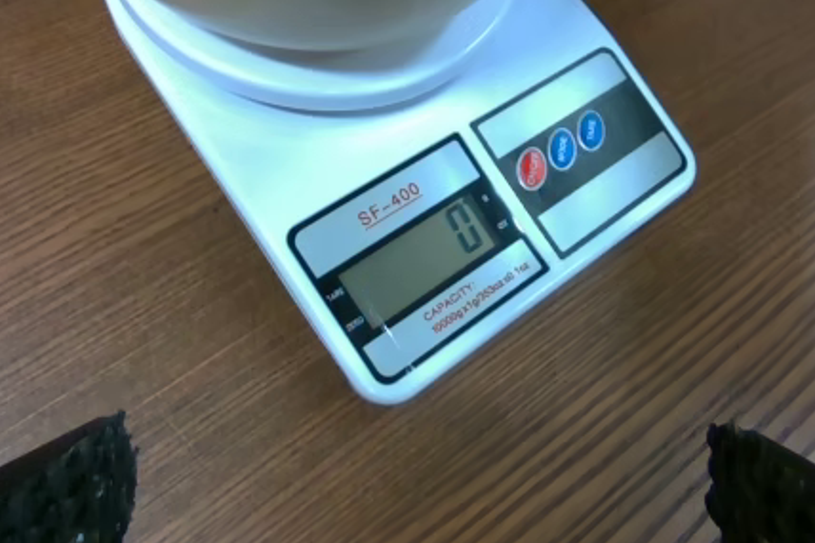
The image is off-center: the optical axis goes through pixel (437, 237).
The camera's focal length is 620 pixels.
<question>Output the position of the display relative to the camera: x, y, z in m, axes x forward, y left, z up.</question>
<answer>(0.200, -0.003, -0.002)</answer>
